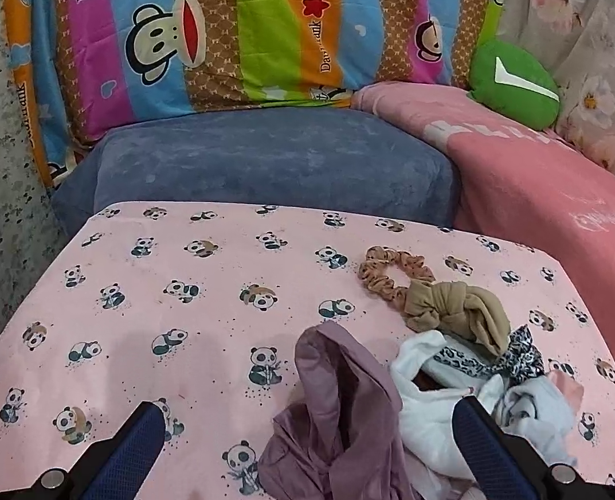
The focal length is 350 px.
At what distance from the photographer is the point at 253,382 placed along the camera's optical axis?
239 mm

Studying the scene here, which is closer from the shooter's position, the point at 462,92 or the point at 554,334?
the point at 554,334

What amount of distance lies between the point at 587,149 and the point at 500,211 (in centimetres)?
70.3

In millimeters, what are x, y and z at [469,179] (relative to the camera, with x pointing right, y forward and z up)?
(327, 661, 153)

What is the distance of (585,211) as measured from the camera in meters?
0.47

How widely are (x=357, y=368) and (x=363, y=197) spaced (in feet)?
1.63

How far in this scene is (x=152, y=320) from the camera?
11.04 inches

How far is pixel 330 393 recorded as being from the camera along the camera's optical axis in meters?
0.17

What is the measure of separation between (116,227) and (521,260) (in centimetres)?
51.8

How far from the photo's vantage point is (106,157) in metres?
0.59

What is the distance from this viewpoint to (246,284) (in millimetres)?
325

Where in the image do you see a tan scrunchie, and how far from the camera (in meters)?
(382, 272), 0.331 meters

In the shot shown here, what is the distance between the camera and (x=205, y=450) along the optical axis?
19.3cm

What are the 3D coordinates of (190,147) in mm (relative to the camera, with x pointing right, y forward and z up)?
(-210, 597, 191)

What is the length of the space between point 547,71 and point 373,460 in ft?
4.47

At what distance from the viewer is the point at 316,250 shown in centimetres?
37.0

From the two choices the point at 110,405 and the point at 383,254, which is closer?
the point at 110,405

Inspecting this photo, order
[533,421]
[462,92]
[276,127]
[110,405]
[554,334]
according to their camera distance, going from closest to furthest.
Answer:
[533,421] → [110,405] → [554,334] → [276,127] → [462,92]
